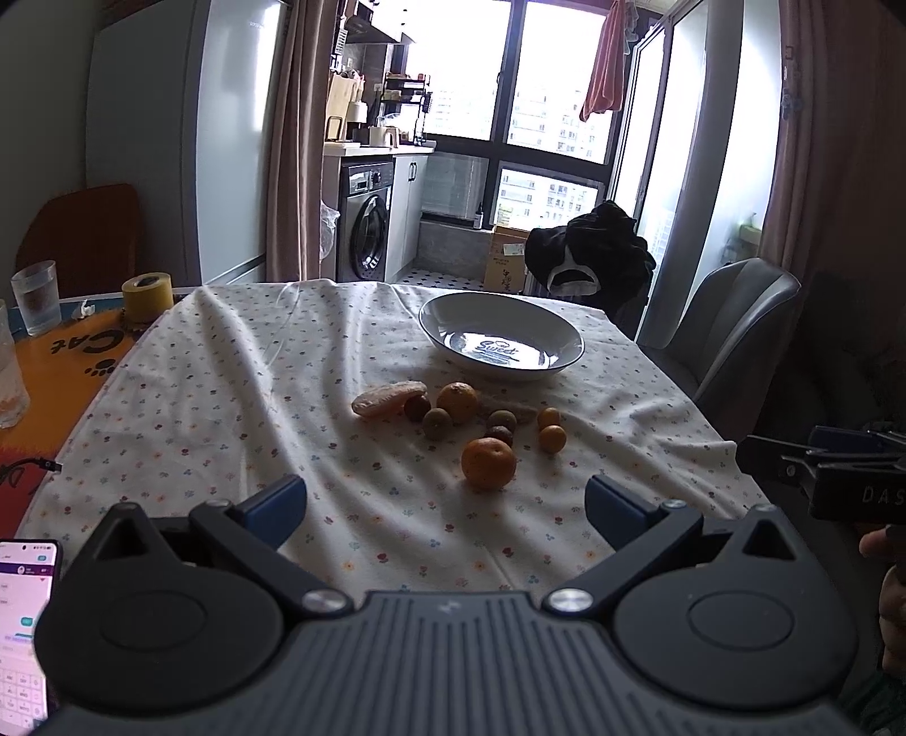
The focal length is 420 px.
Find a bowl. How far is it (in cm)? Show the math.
Pixel: (498, 336)
Edge pixels: (420, 321), (583, 352)
Span in pixels = √((583 - 420)² + (352 - 321)²) = 166 px
Actual span ≈ 20.0 cm
Depth = focal length × actual span / span in pixels = 420 × 20.0 / 166 = 50.6 cm
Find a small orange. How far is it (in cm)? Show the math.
Pixel: (488, 461)
Edge pixels: (461, 464), (516, 464)
Span in pixels = 516 - 461 = 55 px
Actual span ≈ 4.2 cm
Depth = focal length × actual span / span in pixels = 420 × 4.2 / 55 = 32.1 cm
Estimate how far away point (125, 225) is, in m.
0.803
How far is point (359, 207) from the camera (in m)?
1.787
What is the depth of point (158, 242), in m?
0.896
